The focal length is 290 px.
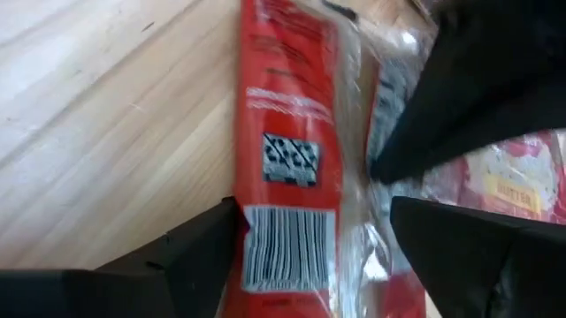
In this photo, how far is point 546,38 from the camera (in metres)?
0.09

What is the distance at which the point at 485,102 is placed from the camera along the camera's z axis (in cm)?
10.2

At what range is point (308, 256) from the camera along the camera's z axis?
0.329ft

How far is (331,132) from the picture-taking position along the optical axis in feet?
0.37

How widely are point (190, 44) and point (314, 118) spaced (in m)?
0.05

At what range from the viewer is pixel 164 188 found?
8.7cm

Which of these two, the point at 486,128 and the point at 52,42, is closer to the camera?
the point at 52,42

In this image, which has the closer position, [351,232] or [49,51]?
[49,51]

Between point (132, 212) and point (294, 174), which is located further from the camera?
point (294, 174)

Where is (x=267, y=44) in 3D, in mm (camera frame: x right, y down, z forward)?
(-7, -45, 108)

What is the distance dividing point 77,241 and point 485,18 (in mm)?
139

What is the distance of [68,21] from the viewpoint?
0.265 feet

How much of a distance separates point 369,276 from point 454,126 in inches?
2.68

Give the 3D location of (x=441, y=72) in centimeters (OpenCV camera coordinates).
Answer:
(5.7, -3.3, 10.4)

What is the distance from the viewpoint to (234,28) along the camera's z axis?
0.354ft

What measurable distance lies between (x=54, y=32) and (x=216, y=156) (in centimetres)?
5.6

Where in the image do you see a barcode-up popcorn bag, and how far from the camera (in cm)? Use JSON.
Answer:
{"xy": [287, 167], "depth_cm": 10.3}

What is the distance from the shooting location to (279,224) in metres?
0.10
